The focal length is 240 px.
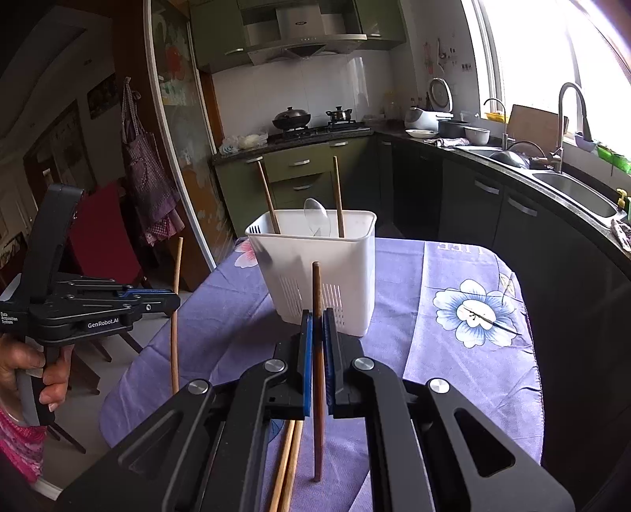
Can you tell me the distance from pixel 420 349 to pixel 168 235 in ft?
5.04

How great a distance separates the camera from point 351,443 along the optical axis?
0.665ft

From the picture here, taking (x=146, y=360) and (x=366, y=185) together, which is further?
(x=366, y=185)

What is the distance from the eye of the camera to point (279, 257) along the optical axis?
0.914ft

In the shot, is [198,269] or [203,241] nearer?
[203,241]

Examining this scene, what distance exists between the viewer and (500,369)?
0.723 ft

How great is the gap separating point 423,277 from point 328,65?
2334mm

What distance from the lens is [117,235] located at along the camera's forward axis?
1.03 meters

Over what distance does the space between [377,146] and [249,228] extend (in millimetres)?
1769

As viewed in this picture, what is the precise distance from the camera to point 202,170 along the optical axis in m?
1.53

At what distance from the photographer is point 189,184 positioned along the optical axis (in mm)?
1316

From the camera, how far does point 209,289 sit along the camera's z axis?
47.0 centimetres

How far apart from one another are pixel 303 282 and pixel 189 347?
9.06 inches

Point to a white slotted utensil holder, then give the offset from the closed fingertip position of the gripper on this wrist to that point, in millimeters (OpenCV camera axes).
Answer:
(355, 284), offset (44, -10, 131)

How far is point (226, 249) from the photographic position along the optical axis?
1848 mm

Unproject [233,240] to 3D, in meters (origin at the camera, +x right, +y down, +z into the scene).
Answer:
(-0.706, -0.172, 2.058)

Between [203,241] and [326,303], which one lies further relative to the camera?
[203,241]

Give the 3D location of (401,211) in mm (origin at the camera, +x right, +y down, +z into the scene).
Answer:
(636, -349, 1654)

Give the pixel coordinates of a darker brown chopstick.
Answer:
(316,288)
